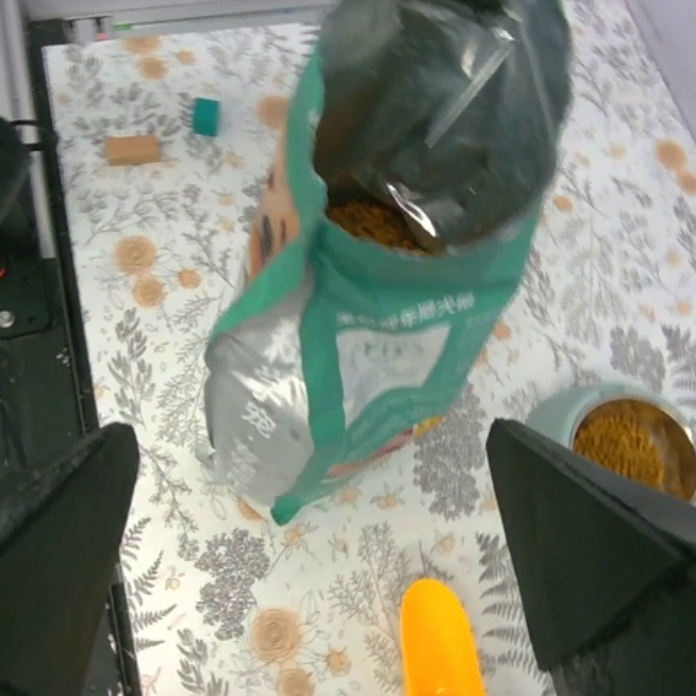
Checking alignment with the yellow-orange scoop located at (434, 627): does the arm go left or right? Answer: Right, as far as I can tell.
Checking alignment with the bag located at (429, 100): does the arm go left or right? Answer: Right, as far as I can tell.
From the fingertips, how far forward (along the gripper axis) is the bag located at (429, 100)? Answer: 8.3 in.
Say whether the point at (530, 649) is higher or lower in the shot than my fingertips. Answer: In the shot, the point at (530, 649) appears lower than the fingertips.
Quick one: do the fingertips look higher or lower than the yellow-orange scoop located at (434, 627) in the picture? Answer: In the picture, the fingertips appear higher than the yellow-orange scoop located at (434, 627).
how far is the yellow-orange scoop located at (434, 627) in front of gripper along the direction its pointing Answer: About 2.5 in along the axis.
